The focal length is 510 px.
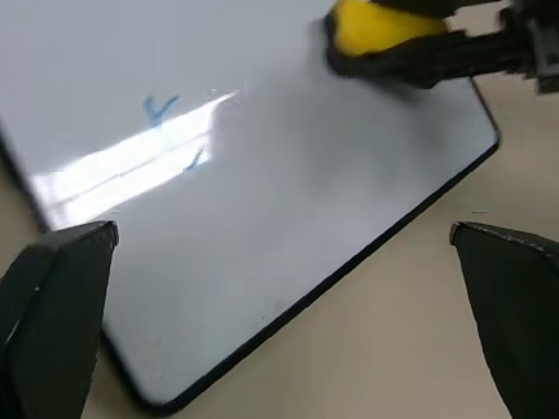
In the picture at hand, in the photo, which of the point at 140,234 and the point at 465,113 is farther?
the point at 465,113

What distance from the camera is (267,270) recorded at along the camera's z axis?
21.7 centimetres

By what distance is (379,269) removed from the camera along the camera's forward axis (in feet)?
0.871

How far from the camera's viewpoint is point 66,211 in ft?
0.568

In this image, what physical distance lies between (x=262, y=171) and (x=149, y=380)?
0.098 meters

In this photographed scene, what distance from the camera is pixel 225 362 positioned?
0.646 feet

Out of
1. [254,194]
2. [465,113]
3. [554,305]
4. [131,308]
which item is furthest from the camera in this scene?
[465,113]

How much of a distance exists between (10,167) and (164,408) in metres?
0.099

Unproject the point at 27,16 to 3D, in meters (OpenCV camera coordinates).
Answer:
(-0.092, -0.071, 0.180)

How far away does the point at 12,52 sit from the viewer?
0.174 m

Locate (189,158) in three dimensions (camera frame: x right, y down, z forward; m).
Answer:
(-0.036, -0.021, 0.206)

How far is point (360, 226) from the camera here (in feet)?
0.833

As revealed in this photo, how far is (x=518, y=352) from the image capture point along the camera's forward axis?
0.085 meters

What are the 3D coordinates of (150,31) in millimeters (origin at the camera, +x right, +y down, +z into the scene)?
(-54, -74, 208)

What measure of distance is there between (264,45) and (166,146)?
3.08 inches

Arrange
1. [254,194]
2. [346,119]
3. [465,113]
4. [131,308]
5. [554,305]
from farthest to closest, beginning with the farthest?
[465,113]
[346,119]
[254,194]
[131,308]
[554,305]

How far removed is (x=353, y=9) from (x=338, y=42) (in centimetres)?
1.7

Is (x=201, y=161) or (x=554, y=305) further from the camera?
(x=201, y=161)

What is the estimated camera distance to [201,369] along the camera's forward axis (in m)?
0.190

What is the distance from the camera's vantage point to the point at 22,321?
0.062 meters

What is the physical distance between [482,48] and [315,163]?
0.091 m

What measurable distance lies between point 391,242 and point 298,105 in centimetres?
9.1

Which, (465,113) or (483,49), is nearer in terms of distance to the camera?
(483,49)
